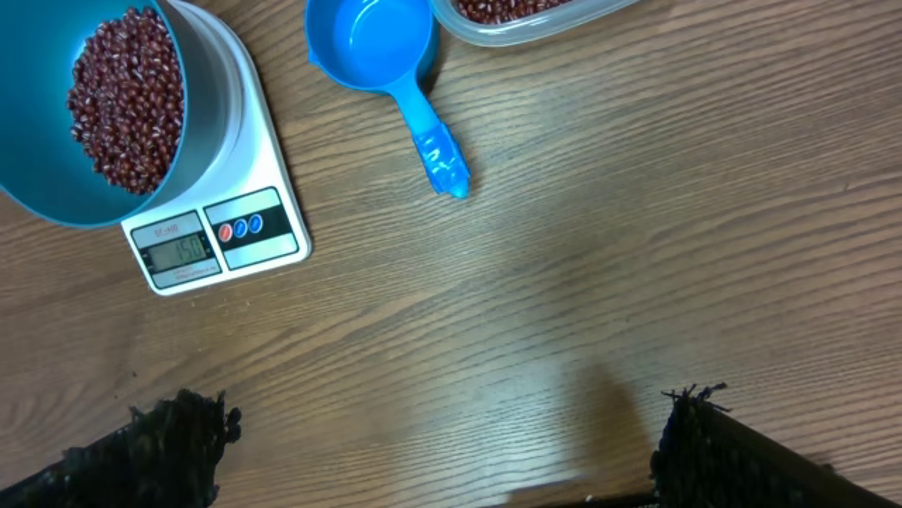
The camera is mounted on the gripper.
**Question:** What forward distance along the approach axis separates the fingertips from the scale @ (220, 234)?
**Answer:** 0.268 meters

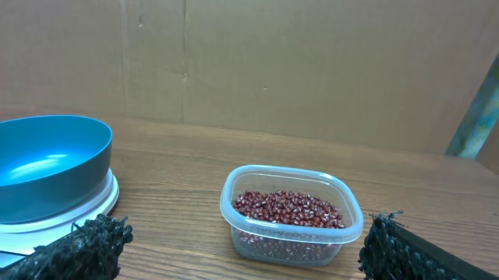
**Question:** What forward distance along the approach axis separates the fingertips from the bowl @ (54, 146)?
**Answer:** 0.247 meters

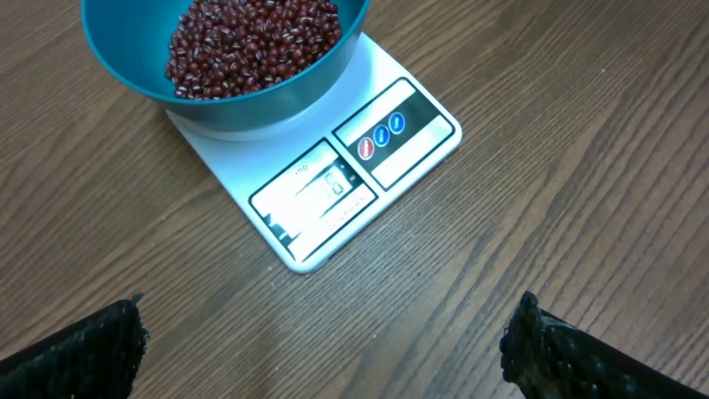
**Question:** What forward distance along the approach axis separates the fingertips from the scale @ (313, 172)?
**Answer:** 0.165 meters

